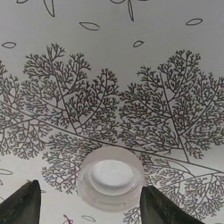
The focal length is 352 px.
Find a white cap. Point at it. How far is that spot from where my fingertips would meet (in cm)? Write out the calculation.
Where the fingertips would meet: pixel (89, 191), depth ≈ 14.9 cm
White cap: pixel (110, 177), depth ≈ 15.9 cm
Forward = object depth − fingertip depth = 15.9 − 14.9 = 1.0 cm
Right of the fingertips ≈ 0.9 cm
Down from the fingertips ≈ -0.5 cm
Straight-line distance = √(forward² + right² + down²) = √(1.0² + 0.9² + (-0.5)²) = 1.4 cm
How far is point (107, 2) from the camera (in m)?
0.126
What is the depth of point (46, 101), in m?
0.150
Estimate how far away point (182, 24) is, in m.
0.128
